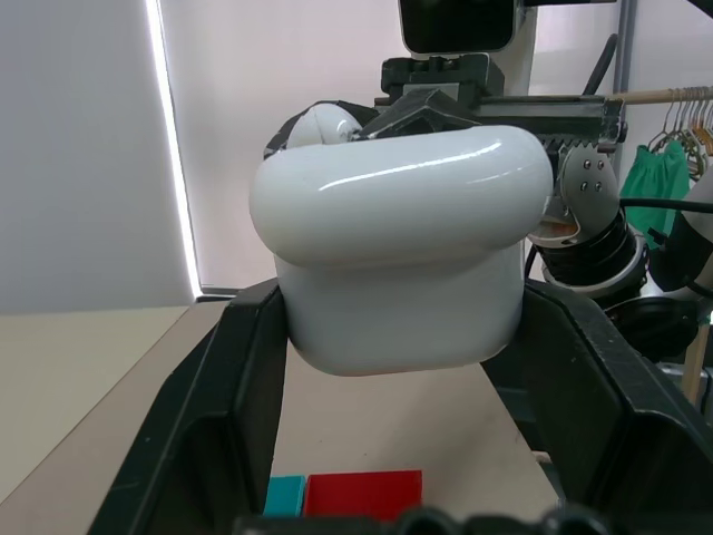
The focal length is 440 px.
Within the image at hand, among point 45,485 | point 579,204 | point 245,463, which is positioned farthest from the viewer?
point 45,485

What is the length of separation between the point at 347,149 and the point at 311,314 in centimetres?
3.4

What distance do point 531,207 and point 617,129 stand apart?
0.246ft

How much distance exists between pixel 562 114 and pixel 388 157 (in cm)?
8.1

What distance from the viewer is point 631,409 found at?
0.193ft

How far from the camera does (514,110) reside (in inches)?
5.30

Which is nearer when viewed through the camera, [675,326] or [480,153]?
[480,153]

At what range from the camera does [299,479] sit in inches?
10.71

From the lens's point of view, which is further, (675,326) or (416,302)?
(675,326)

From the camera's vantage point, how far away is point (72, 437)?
0.41 meters

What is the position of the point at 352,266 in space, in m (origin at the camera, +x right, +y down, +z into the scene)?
(-0.001, 0.000, 0.081)

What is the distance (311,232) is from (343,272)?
1.4 centimetres

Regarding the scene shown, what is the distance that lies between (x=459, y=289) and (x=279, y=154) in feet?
0.14

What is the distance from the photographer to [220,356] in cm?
6.9

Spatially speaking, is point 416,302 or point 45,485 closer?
point 416,302

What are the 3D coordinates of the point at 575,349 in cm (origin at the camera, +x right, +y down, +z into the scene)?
(3.5, 1.3, 7.0)

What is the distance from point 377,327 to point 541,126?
84mm

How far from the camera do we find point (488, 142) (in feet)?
0.24

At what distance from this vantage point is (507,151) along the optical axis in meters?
0.07

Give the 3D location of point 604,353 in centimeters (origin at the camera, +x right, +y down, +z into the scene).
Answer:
(3.7, 1.3, 6.6)

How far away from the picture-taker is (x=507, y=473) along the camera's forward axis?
0.31 m

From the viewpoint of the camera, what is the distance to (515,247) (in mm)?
83

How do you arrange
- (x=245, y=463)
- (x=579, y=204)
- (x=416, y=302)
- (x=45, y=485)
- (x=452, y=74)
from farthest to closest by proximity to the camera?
(x=45, y=485)
(x=579, y=204)
(x=452, y=74)
(x=416, y=302)
(x=245, y=463)
